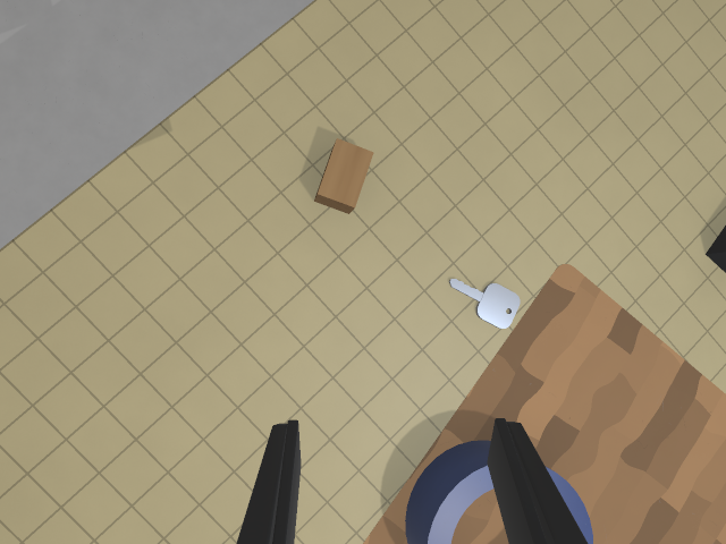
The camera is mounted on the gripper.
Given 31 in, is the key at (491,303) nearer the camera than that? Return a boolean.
True
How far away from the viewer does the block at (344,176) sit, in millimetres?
339 mm.
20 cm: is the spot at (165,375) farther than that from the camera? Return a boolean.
True
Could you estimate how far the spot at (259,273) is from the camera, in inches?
13.9 in.
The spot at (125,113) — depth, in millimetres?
1082 mm.
